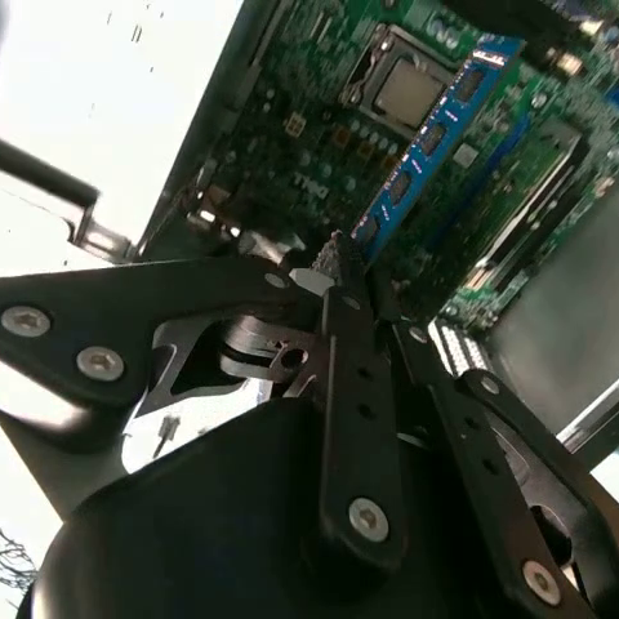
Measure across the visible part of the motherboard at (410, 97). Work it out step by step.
Real size ≈ 25.0 cm
Edge pixels: (267, 32), (609, 188)
Size in the image = sqrt((609 - 267)^2 + (188 - 32)^2) = 376 px
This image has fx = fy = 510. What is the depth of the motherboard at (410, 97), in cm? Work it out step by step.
Distance = focal length * real size / size in the image = 510 * 25.0 / 376 = 33.9 cm
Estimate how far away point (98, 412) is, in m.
0.070
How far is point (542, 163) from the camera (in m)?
0.285
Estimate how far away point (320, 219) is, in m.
0.369
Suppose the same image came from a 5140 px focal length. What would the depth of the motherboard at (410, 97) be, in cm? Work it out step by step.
Distance = focal length * real size / size in the image = 5140 * 25.0 / 376 = 341.8 cm
